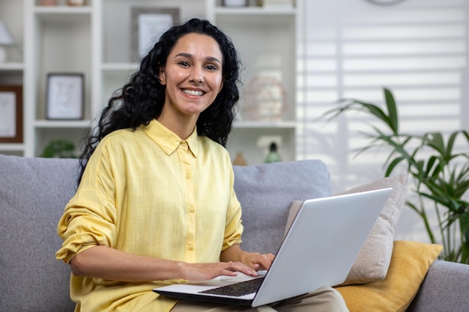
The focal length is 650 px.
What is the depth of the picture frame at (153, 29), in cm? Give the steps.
Edge pixels: (135, 7), (135, 60)
Real size ≈ 31.1 cm
Apparent size = 60 - 7 = 53 px
Depth = focal length × real size / apparent size = 650 × 31.1 / 53 = 381.4 cm
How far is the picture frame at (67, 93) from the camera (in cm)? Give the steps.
Edge pixels: (64, 73), (64, 119)
Real size ≈ 27.0 cm
Apparent size = 119 - 73 = 46 px
Depth = focal length × real size / apparent size = 650 × 27.0 / 46 = 381.5 cm
